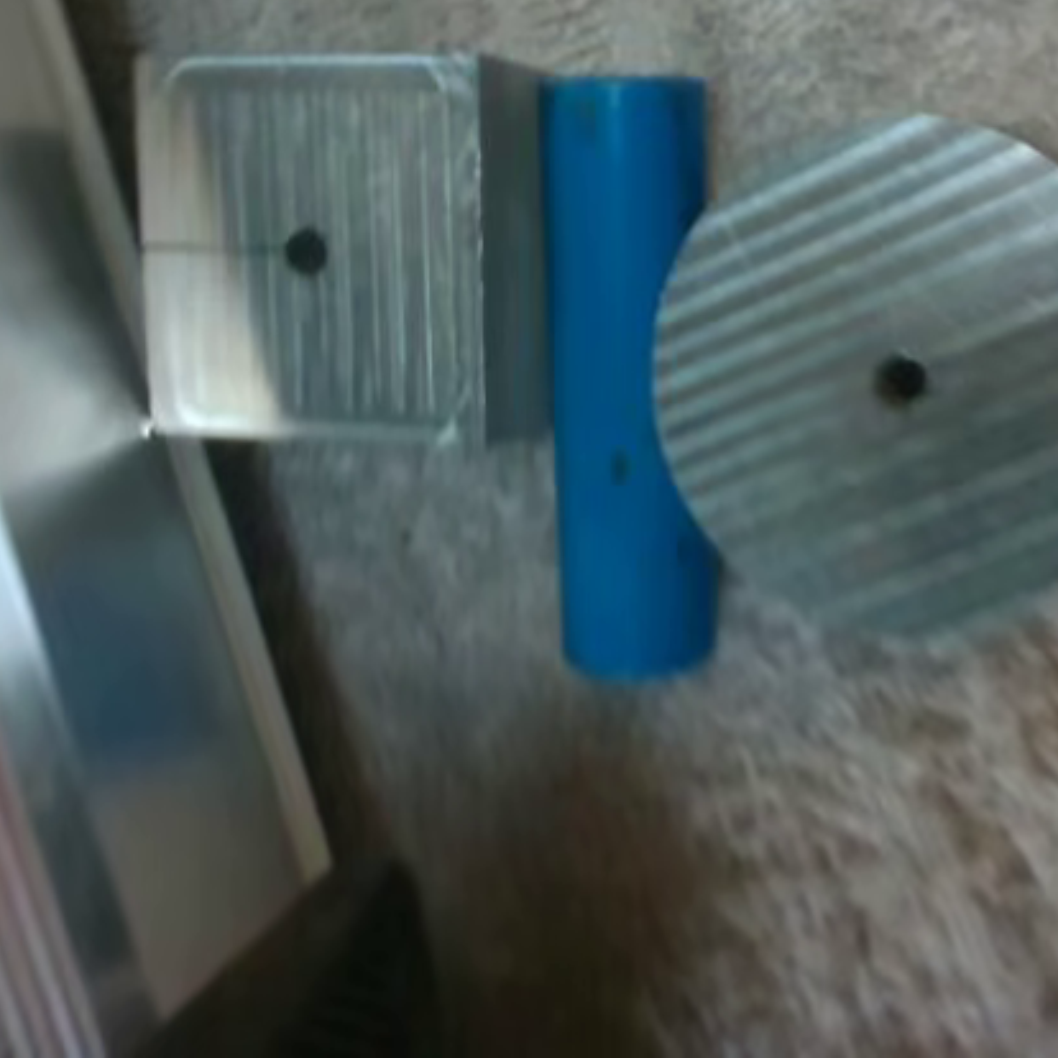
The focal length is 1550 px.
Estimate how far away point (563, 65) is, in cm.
18.0
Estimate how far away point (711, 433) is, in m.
0.15
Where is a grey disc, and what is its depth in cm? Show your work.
Location: (913, 356)
Opposite edges: (911, 118), (911, 632)
Size in pixels = 632 - 118 = 514 px
True size ≈ 4.8 cm
Distance from the camera = focal length × true size / size in pixels = 1550 × 4.8 / 514 = 14.5 cm
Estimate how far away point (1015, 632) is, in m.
0.17
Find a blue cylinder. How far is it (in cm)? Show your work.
Location: (624, 139)
Opposite edges: (622, 80), (638, 677)
Size in pixels = √((638 - 622)² + (677 - 80)²) = 597 px
True size ≈ 6.5 cm
Distance from the camera = focal length × true size / size in pixels = 1550 × 6.5 / 597 = 16.9 cm
